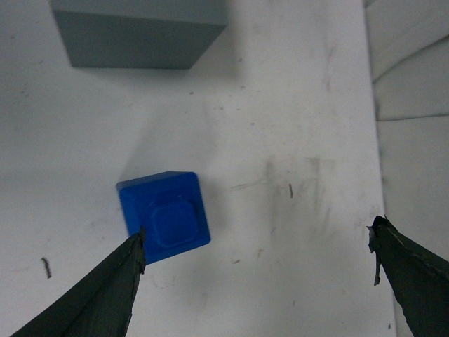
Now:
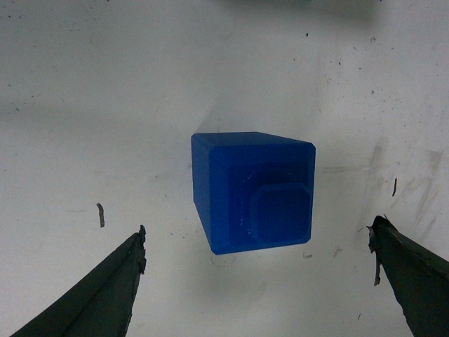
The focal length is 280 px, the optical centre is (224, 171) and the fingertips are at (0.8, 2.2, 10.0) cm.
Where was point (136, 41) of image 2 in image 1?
[54, 120]
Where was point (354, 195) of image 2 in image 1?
[261, 204]
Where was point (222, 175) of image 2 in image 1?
[131, 207]
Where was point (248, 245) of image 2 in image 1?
[162, 253]
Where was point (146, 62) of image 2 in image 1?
[66, 134]
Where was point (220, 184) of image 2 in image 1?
[132, 215]
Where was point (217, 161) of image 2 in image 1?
[125, 198]
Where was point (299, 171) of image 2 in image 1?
[186, 193]
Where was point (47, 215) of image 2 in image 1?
out of view
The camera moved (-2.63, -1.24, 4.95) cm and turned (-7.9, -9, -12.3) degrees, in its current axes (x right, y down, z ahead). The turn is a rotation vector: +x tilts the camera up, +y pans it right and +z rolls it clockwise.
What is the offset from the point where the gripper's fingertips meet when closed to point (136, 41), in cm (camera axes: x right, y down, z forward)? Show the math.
In image 1: (54, 120)
Lens distortion: small
Without the rotation = (54, 120) rotated by (7.9, 9, 12.3) degrees = (121, 55)
Disparity in x = 121 − 136 = -15 px
Pixels from centre = 121 − 224 = -103 px
Depth = (focal length × move right − pixels from centre × move ahead) ÷ disparity = (280 × (-2.63) − (-103) × 4.95) ÷ (-15) = (-736.4 − (-509.85)) ÷ (-15) = -226.55 ÷ (-15) = 15.1 cm
Right of the camera = (x − centre x) × depth ÷ focal length = (136 − 224) × 15.1 ÷ 280 = -4.7 cm
Down from the camera = (y − centre y) × depth ÷ focal length = (41 − 171) × 15.1 ÷ 280 = -7.0 cm
From the fingertips = (right, down, depth) − fingertips = (-4.7, -7.0, 15.1) − (0.8, 2.2, 10.0) = (-5.5, -9.2, 5.1) cm
Between the fingers? no
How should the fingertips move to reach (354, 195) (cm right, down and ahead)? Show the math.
In image 1: (261, 204)
Lens distortion: small
Without the rotation = (261, 204) rotated by (7.9, 9, 12.3) degrees = (302, 178)
Disparity in x = 302 − 354 = -52 px
Pixels from centre = 302 − 224 = 78 px
Depth = (focal length × move right − pixels from centre × move ahead) ÷ disparity = (280 × (-2.63) − 78 × 4.95) ÷ (-52) = (-736.4 − 386.1) ÷ (-52) = -1122.5 ÷ (-52) = 21.6 cm
Right of the camera = (x − centre x) × depth ÷ focal length = (354 − 224) × 21.6 ÷ 280 = 10.0 cm
Down from the camera = (y − centre y) × depth ÷ focal length = (195 − 171) × 21.6 ÷ 280 = 1.9 cm
From the fingertips = (right, down, depth) − fingertips = (10.0, 1.9, 21.6) − (0.8, 2.2, 10.0) = (9.2, -0.3, 11.6) cm
Between the fingers? no
